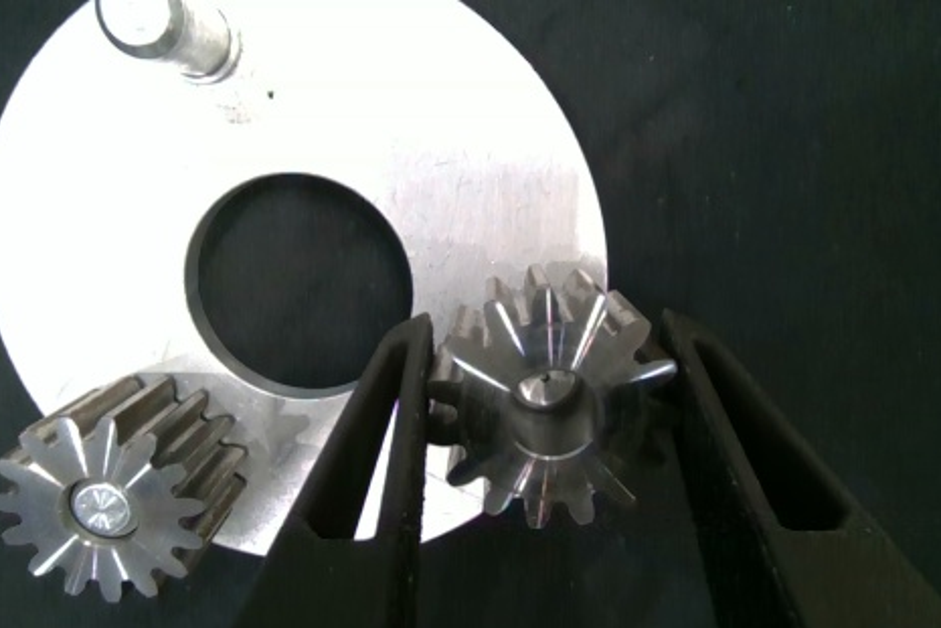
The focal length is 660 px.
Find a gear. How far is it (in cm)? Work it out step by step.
Location: (122, 466)
Edge pixels: (74, 404), (172, 576)
Span in the image = √((172 - 74)² + (576 - 404)²) = 198 px
Actual span ≈ 4.1 cm
Depth = focal length × actual span / span in the image = 660 × 4.1 / 198 = 13.7 cm
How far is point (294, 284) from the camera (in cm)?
15.3
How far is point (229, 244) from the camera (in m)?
0.15
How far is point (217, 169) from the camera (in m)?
0.14
